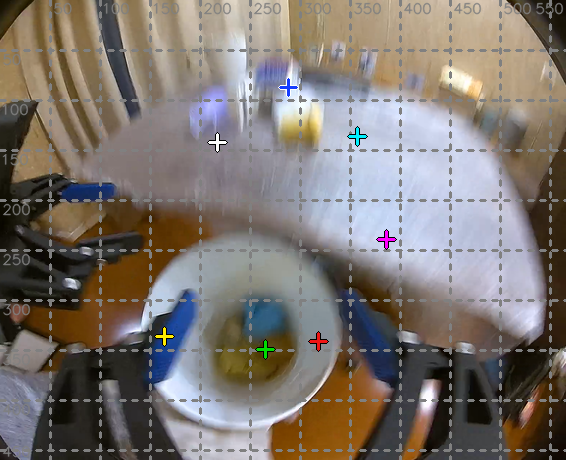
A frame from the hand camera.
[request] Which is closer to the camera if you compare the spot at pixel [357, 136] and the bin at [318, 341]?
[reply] The spot at pixel [357, 136].
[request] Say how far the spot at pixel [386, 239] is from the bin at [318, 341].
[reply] 21.4 centimeters.
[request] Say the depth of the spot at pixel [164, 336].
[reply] 7.2 centimeters.
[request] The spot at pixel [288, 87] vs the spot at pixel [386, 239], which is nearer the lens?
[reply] The spot at pixel [386, 239].
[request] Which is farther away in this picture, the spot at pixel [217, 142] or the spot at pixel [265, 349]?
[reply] The spot at pixel [265, 349].
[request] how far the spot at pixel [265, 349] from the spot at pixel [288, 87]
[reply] 46.7 centimeters.
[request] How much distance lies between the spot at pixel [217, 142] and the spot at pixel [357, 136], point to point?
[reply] 17.4 centimeters.
